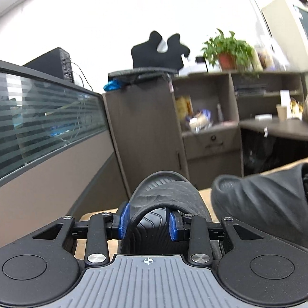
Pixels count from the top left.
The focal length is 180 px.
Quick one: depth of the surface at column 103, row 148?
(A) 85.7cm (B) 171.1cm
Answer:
A
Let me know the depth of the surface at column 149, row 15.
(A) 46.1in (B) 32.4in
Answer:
A
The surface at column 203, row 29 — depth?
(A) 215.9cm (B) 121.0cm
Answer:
B
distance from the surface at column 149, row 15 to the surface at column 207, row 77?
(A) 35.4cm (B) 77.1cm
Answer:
B
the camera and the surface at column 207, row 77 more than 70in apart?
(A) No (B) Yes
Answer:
A
